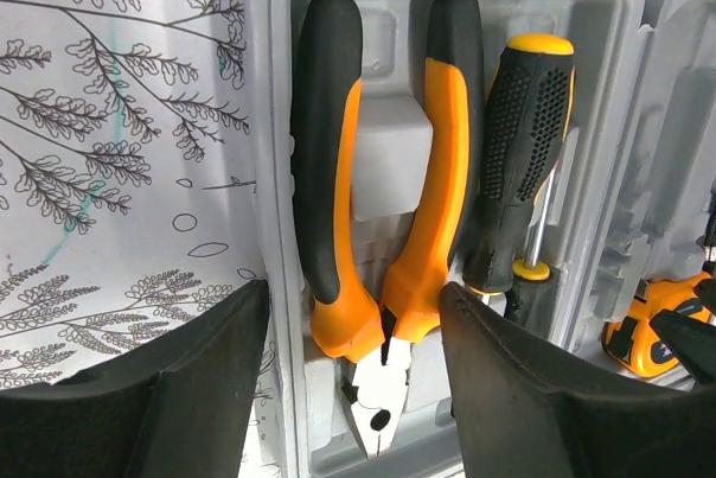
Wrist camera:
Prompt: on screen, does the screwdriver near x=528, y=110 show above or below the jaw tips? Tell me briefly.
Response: In the image, the screwdriver near x=528, y=110 is above the jaw tips.

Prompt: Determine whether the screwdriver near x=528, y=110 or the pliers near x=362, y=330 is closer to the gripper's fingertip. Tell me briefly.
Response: Closer one's the pliers.

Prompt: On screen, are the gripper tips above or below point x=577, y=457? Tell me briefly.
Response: The gripper tips appear above point x=577, y=457 in the image.

